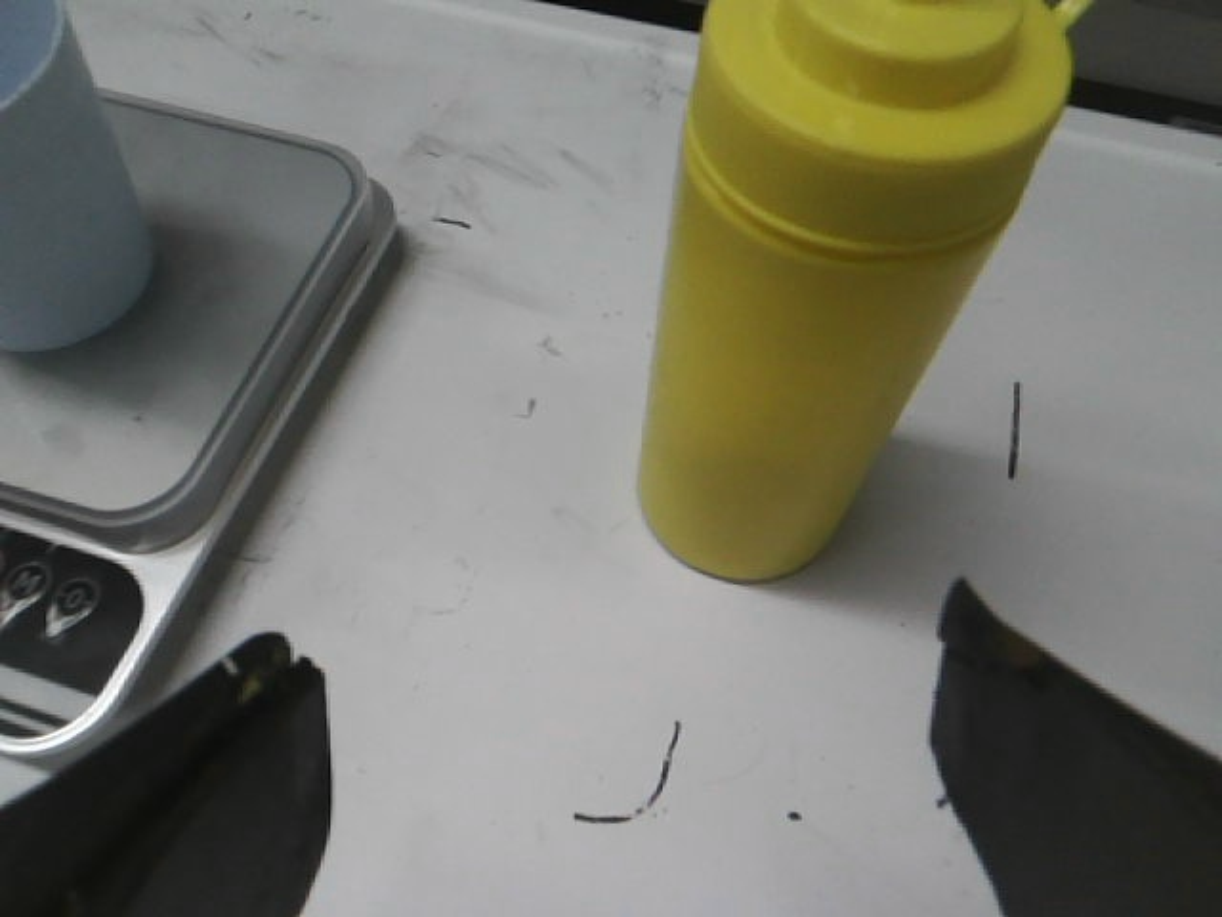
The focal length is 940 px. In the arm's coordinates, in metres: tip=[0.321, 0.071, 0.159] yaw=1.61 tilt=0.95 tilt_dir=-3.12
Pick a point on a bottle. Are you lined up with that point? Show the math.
Bottle: at (863, 134)
Going straight down, the gripper lands at: (619, 888)
Offset right in the picture ≈ 0.037 m
Offset up in the picture ≈ 0.079 m
Picture right, in the arm's axes = (cos(yaw), sin(yaw)) = (cos(1.61), sin(1.61)) = (-0.039, 0.999)
Picture up, in the arm's axes = (-sin(yaw), cos(yaw)) = (-0.999, -0.039)
Move = offset right · picture right + offset up · picture up = 0.037 · (-0.039, 0.999) + 0.079 · (-0.999, -0.039) = (-0.080, 0.034) m
Goal = tip + move = (0.321, 0.071) + (-0.080, 0.034) = (0.241, 0.105) m
Length of the move = √((-0.080)² + 0.034²) = 0.087 m
Lined up (within 0.02 m)? 0.087 ≥ 0.02, so no
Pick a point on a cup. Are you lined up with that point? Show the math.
Cup: at (73, 234)
Going straight down, the gripper lands at: (619, 888)
Offset right in the picture ≈ -0.136 m
Offset up in the picture ≈ 0.138 m
Picture right, in the arm's axes = (cos(yaw), sin(yaw)) = (cos(1.61), sin(1.61)) = (-0.039, 0.999)
Picture up, in the arm's axes = (-sin(yaw), cos(yaw)) = (-0.999, -0.039)
Move = offset right · picture right + offset up · picture up = -0.136 · (-0.039, 0.999) + 0.138 · (-0.999, -0.039) = (-0.133, -0.141) m
Goal = tip + move = (0.321, 0.071) + (-0.133, -0.141) = (0.188, -0.070) m
Length of the move = √((-0.133)² + (-0.141)²) = 0.194 m
Lined up (within 0.02 m)? 0.194 ≥ 0.02, so no
